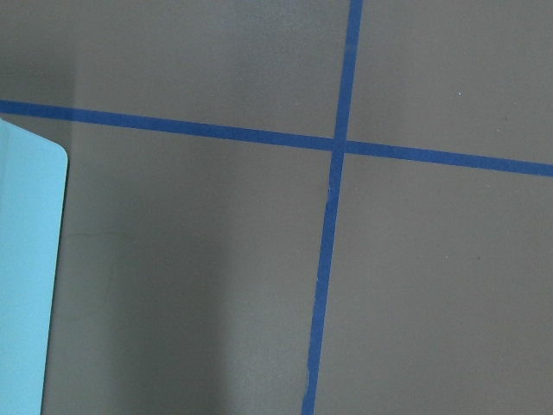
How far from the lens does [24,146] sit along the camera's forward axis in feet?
0.830

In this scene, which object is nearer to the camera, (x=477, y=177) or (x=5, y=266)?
(x=5, y=266)

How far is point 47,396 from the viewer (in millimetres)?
327

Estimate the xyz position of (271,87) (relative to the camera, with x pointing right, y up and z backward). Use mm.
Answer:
(-4, 98, -329)

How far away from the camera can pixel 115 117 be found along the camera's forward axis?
32.4cm

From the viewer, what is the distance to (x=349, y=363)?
33.9 cm

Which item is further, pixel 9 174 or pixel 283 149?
pixel 283 149

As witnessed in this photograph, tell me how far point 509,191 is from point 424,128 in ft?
0.301

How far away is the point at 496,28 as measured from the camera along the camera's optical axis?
33.7cm

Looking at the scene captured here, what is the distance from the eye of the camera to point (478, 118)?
1.109 feet

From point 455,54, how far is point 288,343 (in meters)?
0.282

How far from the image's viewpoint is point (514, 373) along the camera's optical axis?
0.346m

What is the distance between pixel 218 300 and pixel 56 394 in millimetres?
154

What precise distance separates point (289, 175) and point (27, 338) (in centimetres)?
23.1

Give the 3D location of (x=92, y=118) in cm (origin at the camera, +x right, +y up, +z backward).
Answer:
(-14.9, 7.1, -32.3)

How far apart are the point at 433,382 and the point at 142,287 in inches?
10.25

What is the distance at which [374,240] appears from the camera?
337mm

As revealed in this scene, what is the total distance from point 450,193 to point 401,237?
0.056 m

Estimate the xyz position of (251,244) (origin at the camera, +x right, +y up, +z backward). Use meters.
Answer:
(-0.021, -0.032, -0.332)

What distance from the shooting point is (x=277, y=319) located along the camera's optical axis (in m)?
0.335

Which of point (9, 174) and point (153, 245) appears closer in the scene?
point (9, 174)
